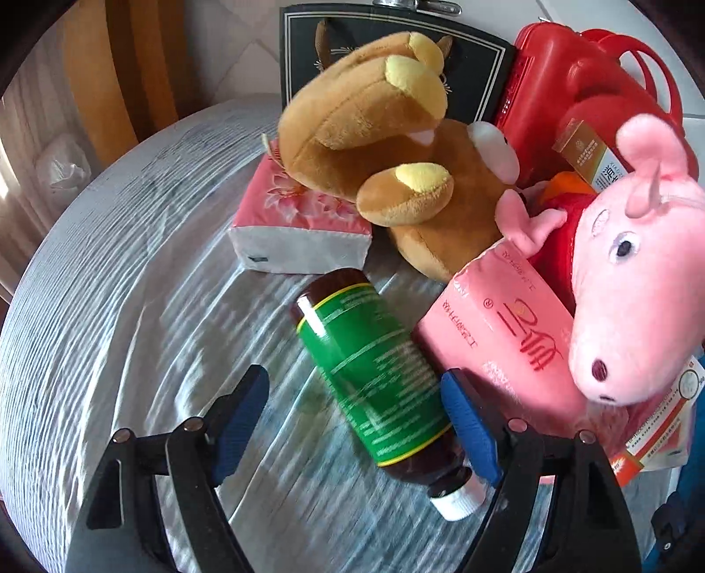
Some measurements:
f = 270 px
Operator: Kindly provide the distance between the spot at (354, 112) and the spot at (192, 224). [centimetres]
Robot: 19.7
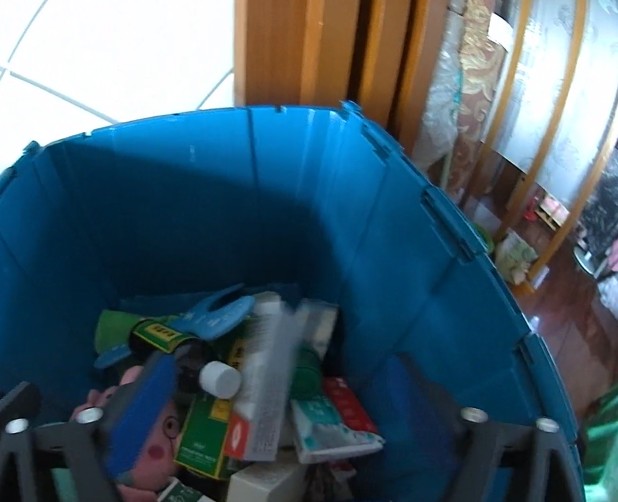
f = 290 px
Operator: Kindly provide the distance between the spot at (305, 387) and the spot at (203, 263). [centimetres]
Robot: 25.2
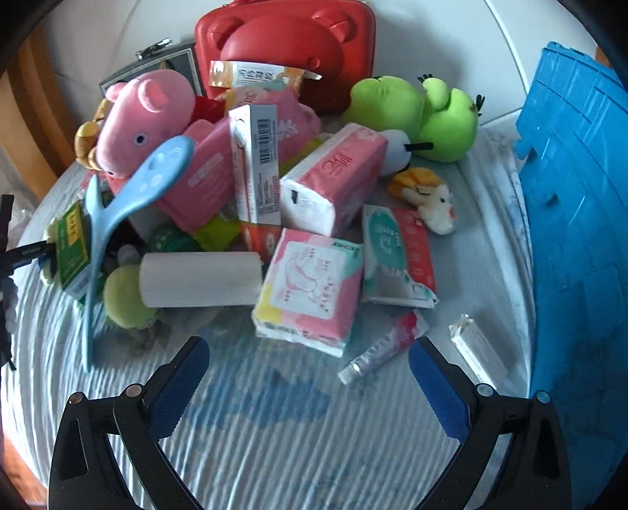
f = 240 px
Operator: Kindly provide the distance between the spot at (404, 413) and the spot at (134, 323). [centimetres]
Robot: 25.0
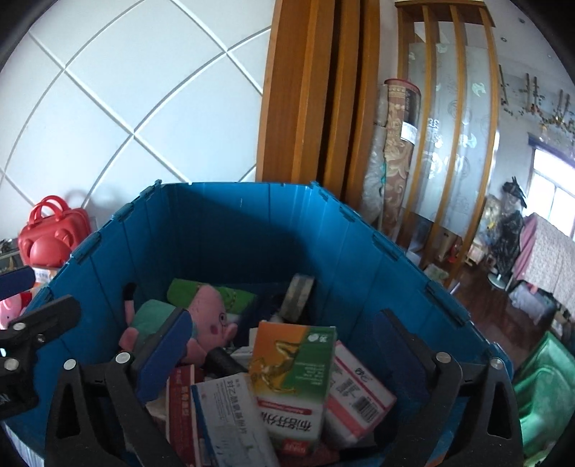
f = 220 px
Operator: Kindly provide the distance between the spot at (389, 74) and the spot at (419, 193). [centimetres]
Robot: 74.0
